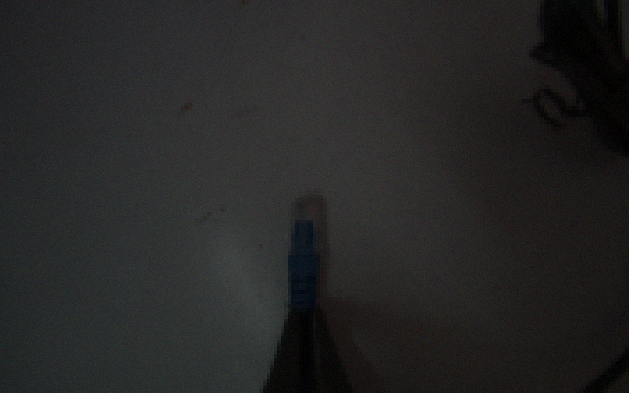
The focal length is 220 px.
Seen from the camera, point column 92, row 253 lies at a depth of 123 millimetres.
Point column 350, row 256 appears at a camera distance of 98 millimetres.
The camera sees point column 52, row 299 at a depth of 126 millimetres.
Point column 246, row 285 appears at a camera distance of 105 millimetres.
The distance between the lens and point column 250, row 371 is 102 millimetres.
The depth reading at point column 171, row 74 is 123 millimetres.
